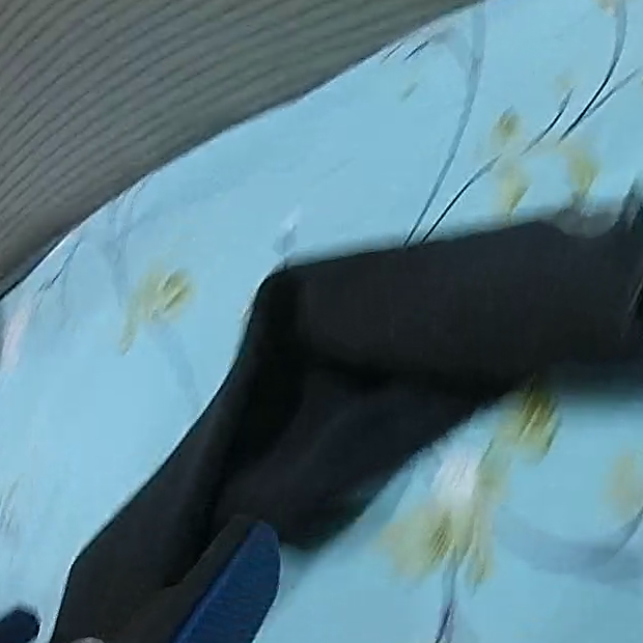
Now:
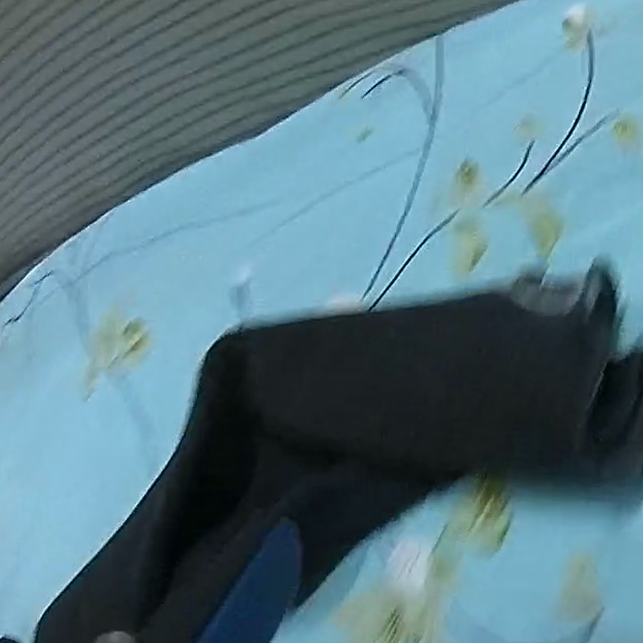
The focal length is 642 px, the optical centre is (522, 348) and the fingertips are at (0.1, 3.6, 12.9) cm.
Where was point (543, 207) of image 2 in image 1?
[580, 151]
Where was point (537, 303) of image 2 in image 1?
[578, 227]
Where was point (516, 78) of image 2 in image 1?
[552, 39]
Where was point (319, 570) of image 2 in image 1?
[362, 497]
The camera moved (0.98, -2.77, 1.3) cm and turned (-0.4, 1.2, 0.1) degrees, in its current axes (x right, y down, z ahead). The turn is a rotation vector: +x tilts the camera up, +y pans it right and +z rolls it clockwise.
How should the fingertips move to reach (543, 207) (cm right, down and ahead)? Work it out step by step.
Same point in image 1: (580, 151)
Lens distortion: too large to triangulate
Depth by eye ≈ 22.1 cm
Right of the camera = (x - centre x) * depth / focal length = (543 - 522) * 22.1 / 642 = 0.7 cm
Down from the camera = (y - centre y) * depth / focal length = (207 - 348) * 22.1 / 642 = -4.9 cm
Offset = (right, down, depth) - fingertips = (0.7, -4.9, 22.1) - (0.1, 3.6, 12.9) = (0.6, -8.5, 9.2) cm
Between the fingers? no
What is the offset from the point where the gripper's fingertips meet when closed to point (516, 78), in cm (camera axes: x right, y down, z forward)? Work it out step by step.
Same point in image 1: (552, 39)
Lens distortion: too large to triangulate
Depth by eye ≈ 25.6 cm
Right of the camera ≈ -0.2 cm
Down from the camera ≈ -11.5 cm
Offset = (right, down, depth) - fingertips = (-0.2, -11.5, 25.6) - (0.1, 3.6, 12.9) = (-0.3, -15.1, 12.7) cm
Between the fingers? no
